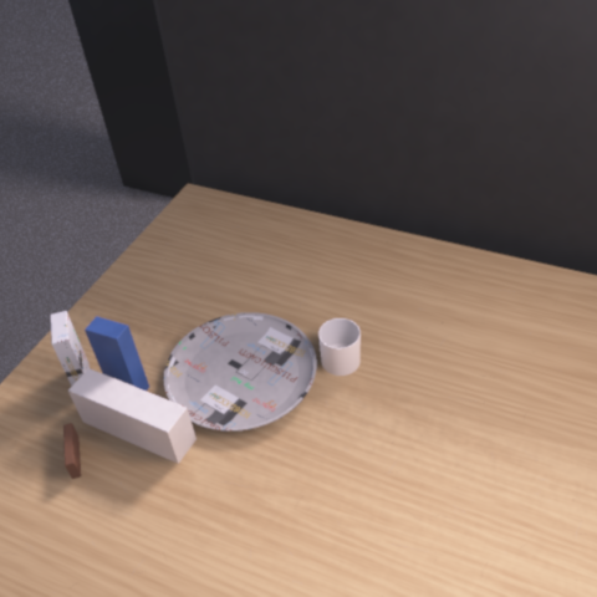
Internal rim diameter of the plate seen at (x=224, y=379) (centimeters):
21
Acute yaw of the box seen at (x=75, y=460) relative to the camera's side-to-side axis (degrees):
75
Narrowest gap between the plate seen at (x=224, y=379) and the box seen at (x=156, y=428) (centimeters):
1
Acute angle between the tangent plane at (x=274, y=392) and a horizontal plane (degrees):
0
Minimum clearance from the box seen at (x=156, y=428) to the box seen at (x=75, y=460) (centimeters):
2
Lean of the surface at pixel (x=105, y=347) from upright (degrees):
0
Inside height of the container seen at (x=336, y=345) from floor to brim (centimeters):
5
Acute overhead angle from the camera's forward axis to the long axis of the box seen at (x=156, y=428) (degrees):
58
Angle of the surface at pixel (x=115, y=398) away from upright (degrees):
90
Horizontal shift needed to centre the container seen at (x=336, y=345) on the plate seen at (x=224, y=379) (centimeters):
15
